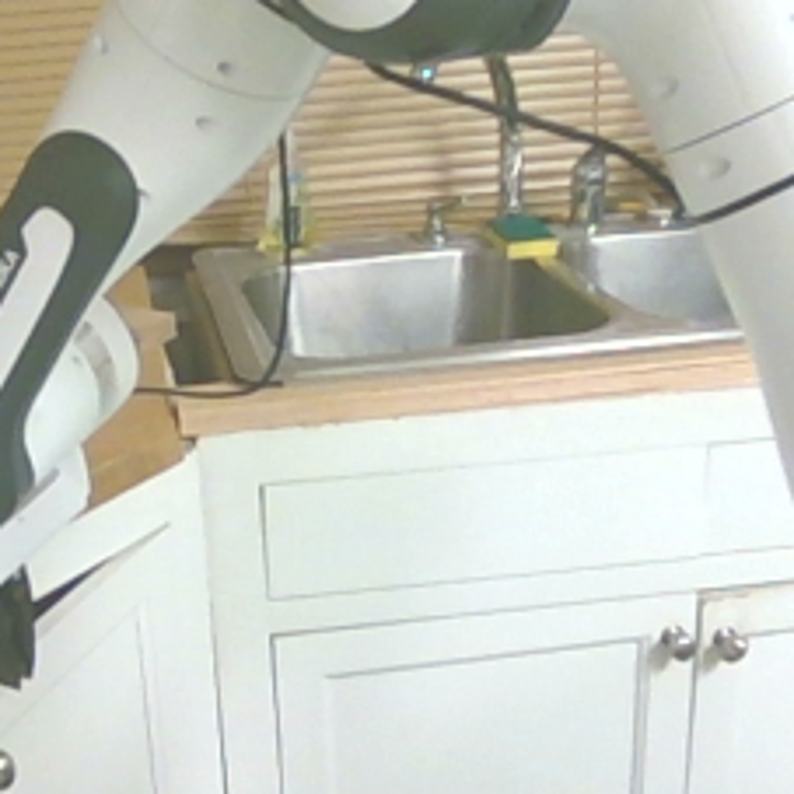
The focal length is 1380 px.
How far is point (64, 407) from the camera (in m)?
0.79
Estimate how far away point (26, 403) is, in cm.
72.2
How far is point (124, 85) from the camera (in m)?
0.65
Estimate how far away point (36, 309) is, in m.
0.69
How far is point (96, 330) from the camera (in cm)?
82.1
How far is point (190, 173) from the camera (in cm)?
66.6
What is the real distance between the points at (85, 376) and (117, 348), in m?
0.04
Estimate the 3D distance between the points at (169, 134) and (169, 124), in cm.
0.5
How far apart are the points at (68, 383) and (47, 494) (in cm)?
21.0
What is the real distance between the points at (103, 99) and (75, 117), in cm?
1.7
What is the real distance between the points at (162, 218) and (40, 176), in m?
0.06
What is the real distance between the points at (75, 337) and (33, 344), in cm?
2.2
